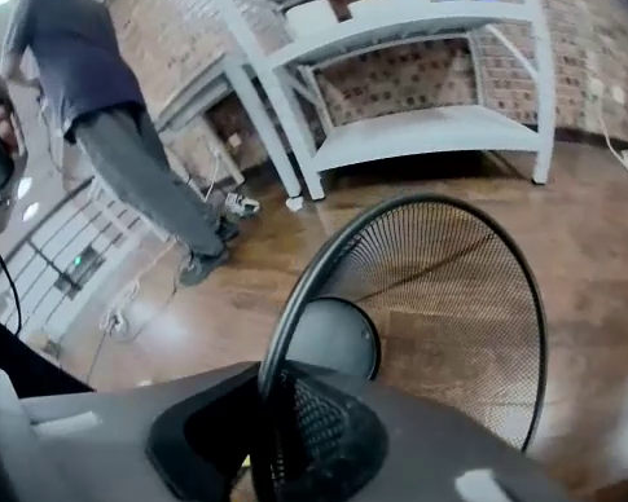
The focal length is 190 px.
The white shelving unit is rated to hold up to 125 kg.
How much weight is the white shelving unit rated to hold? 125 kg
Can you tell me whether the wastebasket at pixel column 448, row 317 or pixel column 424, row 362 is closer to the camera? pixel column 424, row 362
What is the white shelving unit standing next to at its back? a brick wall
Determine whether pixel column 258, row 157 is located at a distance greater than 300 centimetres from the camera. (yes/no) no
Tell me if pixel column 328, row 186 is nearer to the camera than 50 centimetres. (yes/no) no
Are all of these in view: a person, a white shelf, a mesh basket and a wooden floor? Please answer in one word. Yes
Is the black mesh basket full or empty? empty
